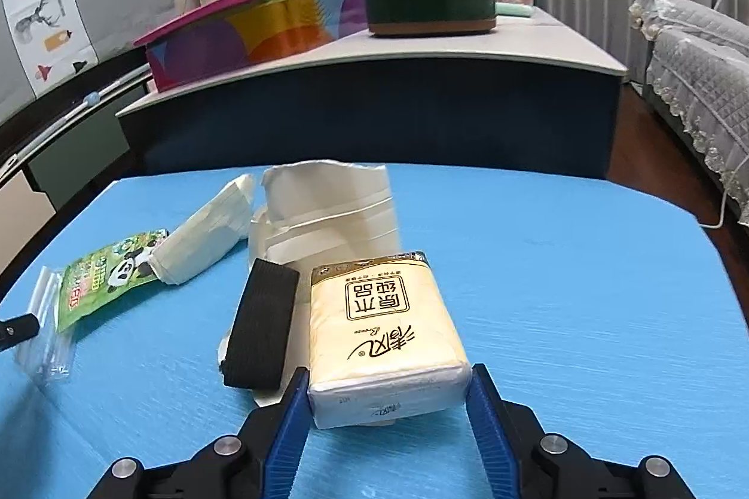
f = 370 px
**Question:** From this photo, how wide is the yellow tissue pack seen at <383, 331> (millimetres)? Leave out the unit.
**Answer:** 50

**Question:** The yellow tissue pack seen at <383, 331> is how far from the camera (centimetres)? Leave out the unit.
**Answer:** 12.2

